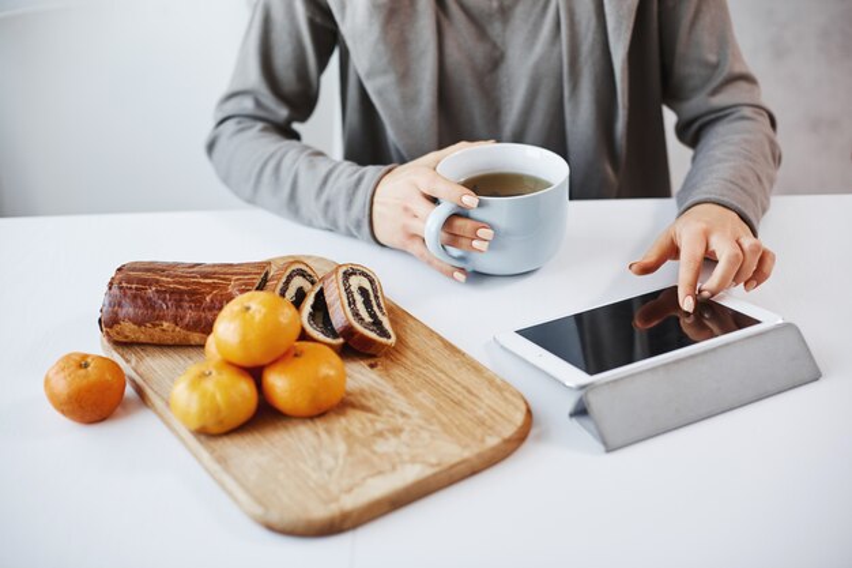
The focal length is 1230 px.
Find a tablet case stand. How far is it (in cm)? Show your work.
Pixel: (696, 386)
Opposite edges: (579, 421), (810, 353)
Apparent span = sqrt((810 - 579)^2 + (421 - 353)^2) = 241 px
Real span: about 16.5 cm
Distance from the camera = focal length * real span / apparent span = 1230 * 16.5 / 241 = 84.2 cm
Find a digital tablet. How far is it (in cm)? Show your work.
Pixel: (630, 335)
Opposite edges: (500, 343), (777, 316)
Apparent span = sqrt((777 - 500)^2 + (343 - 316)^2) = 278 px
Real span: about 20.4 cm
Distance from the camera = focal length * real span / apparent span = 1230 * 20.4 / 278 = 90.3 cm
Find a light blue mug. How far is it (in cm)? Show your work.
Pixel: (508, 214)
Opposite edges: (452, 264), (560, 155)
Apparent span = sqrt((560 - 452)^2 + (264 - 155)^2) = 153 px
Real span: about 12.4 cm
Distance from the camera = focal length * real span / apparent span = 1230 * 12.4 / 153 = 99.7 cm
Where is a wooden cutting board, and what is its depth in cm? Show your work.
Pixel: (357, 440)
Opposite edges: (181, 436), (528, 420)
Apparent span = sqrt((528 - 181)^2 + (436 - 420)^2) = 347 px
Real span: about 23.0 cm
Distance from the camera = focal length * real span / apparent span = 1230 * 23.0 / 347 = 81.5 cm
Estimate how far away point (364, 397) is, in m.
0.864
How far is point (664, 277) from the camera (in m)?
1.024
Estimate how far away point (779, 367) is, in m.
0.872
